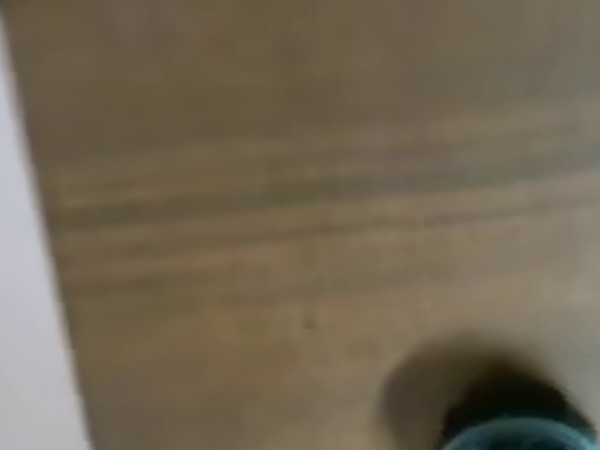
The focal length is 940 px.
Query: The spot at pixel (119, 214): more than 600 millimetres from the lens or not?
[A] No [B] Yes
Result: [A] No
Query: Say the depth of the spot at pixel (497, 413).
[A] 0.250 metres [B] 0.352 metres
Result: [A] 0.250 metres
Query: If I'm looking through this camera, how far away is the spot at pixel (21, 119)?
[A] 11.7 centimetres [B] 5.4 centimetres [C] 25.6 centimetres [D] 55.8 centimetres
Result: [C] 25.6 centimetres
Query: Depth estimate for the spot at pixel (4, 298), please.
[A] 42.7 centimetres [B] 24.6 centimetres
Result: [B] 24.6 centimetres
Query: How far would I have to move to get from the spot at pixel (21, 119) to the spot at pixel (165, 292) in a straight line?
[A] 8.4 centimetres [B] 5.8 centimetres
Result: [B] 5.8 centimetres
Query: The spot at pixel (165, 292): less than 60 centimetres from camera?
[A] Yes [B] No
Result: [A] Yes
